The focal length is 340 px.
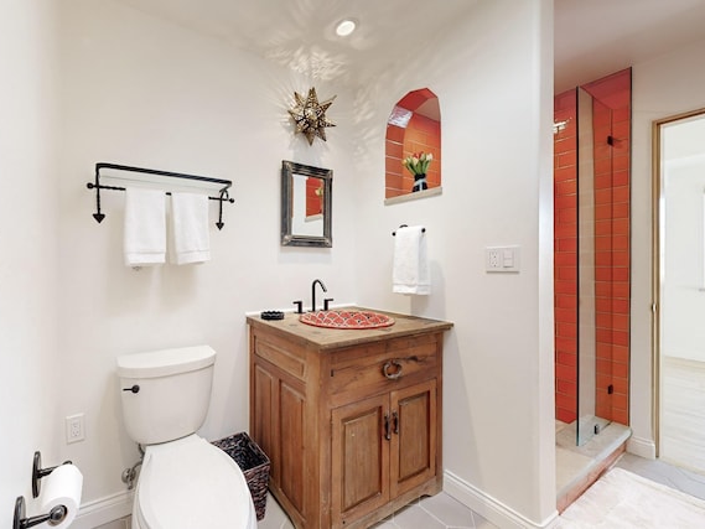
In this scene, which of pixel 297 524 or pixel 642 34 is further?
pixel 642 34

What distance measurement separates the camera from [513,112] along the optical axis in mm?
1578

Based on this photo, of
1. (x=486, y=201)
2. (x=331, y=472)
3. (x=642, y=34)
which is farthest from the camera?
(x=642, y=34)

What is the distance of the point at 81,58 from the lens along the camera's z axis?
59.3 inches

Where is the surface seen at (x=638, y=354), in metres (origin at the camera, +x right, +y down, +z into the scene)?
(1.88, 0.60, 2.31)

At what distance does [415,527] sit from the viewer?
5.18 ft

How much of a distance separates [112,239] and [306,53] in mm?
1527

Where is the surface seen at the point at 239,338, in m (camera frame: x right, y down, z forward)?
(-0.66, 0.43, 1.93)

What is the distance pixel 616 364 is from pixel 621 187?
1.21 m

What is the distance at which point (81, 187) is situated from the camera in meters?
1.50

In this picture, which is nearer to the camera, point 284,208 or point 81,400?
point 81,400

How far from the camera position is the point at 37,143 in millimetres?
1075

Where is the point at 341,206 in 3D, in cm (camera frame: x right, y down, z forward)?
(-8, -42, 240)

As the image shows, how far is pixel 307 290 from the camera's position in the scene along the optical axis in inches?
87.7

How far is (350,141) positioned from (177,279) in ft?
4.92

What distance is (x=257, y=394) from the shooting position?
6.16 feet

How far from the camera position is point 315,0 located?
1651 mm

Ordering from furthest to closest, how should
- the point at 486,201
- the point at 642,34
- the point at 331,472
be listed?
the point at 642,34, the point at 486,201, the point at 331,472

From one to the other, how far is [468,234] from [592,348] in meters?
1.49

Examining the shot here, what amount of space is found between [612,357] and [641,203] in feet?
3.46

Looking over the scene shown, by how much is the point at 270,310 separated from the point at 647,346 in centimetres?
244

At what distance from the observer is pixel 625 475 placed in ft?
6.65

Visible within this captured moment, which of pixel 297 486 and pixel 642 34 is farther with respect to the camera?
pixel 642 34
